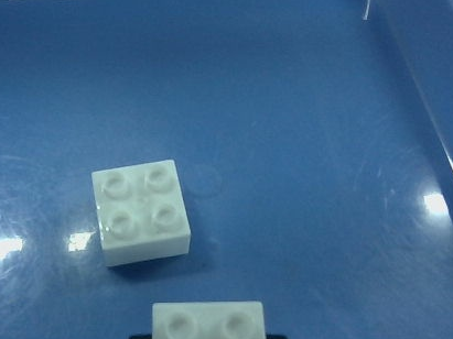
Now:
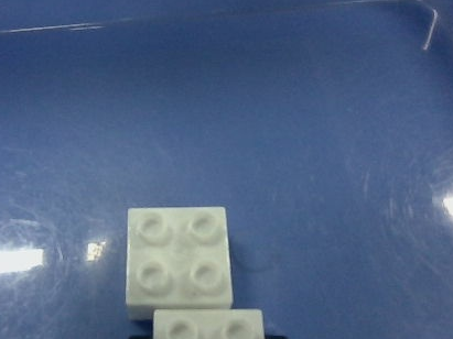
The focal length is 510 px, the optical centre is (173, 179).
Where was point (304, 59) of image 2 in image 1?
[254, 25]
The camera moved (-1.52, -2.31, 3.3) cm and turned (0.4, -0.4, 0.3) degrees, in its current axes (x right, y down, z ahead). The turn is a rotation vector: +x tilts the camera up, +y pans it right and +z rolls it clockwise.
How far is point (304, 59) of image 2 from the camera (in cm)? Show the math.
Match in image 1: (254, 25)
Lens distortion: small
With the camera's turn undone = (254, 25) rotated by (-0.4, 0.4, -0.3) degrees = (257, 28)
Disparity in x = 257 - 304 = -47 px
Pixels from centre = 257 - 173 = 84 px
Depth = (focal length * move right - pixels from centre * move ahead) / disparity = (510 * (-1.52) - 84 * 3.3) / (-47) = (-775.2 - 277.2) / (-47) = -1052.4 / (-47) = 22.4 cm
